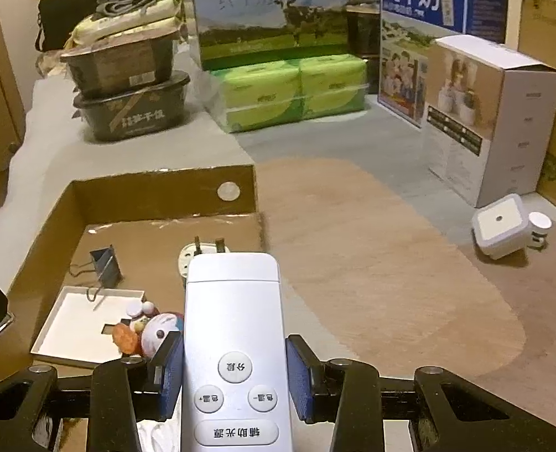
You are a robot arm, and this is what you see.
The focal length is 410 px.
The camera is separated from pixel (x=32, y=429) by 5.6 cm.
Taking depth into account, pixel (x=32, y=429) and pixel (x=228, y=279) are 10.3 cm apart.
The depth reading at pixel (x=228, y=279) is 15.5 cm.
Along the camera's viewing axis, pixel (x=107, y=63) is 59.0 cm out.
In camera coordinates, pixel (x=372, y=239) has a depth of 43.9 cm.
